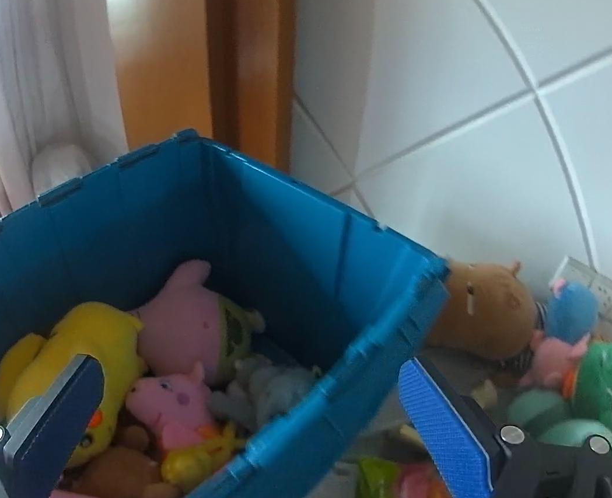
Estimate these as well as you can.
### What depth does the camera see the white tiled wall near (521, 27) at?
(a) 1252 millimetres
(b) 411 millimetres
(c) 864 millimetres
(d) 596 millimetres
b

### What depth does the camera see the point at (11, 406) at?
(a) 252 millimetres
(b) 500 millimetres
a

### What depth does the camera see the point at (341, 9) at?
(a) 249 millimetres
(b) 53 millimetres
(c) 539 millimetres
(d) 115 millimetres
c

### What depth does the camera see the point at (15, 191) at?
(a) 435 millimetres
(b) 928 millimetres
b

